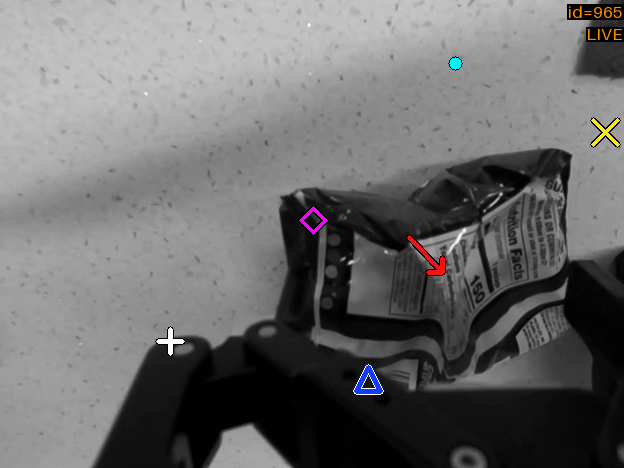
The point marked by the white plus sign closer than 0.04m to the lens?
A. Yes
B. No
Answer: B. No
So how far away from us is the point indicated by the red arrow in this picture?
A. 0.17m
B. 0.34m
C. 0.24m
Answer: A. 0.17m
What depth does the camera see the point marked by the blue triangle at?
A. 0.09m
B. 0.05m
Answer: A. 0.09m
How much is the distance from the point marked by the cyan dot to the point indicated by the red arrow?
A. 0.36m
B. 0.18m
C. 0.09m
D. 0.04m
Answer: C. 0.09m
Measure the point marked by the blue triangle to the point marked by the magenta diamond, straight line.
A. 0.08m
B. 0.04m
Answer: A. 0.08m
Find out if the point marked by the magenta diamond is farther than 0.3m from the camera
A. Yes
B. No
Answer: B. No
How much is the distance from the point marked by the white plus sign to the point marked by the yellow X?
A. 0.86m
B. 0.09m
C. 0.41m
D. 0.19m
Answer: D. 0.19m
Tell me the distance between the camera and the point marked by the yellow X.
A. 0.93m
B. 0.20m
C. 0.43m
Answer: B. 0.20m
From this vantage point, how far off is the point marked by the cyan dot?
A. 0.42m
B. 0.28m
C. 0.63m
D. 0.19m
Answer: D. 0.19m
